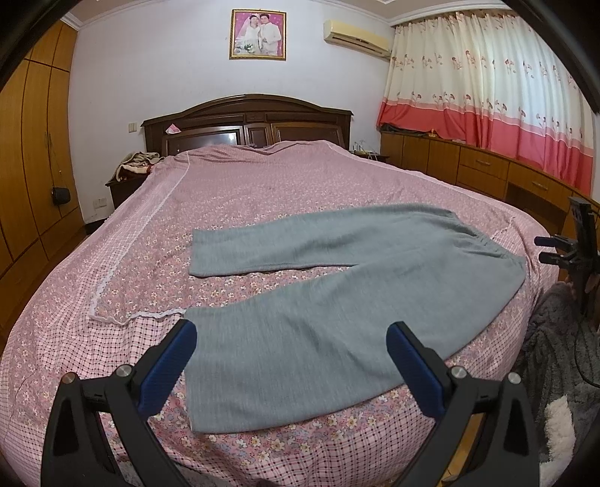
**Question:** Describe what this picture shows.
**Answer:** A pair of grey trousers is spread out on a pink floral bed in a bedroom with wooden furniture, with dark gripper jaws visible in the foreground.

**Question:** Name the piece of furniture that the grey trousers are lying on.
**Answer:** The bed

**Question:** For this image, determine the depth of the bed at 262,187. Report lengths in m. Leave out the unit.
**Answer:** 0.731

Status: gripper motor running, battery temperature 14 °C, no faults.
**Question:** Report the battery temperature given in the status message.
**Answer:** 14 °C

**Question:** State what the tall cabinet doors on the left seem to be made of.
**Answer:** Wood

